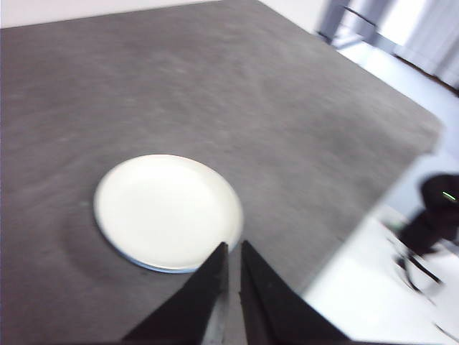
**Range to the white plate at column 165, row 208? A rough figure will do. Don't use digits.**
Fifty centimetres.

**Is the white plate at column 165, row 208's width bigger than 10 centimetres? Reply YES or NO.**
YES.

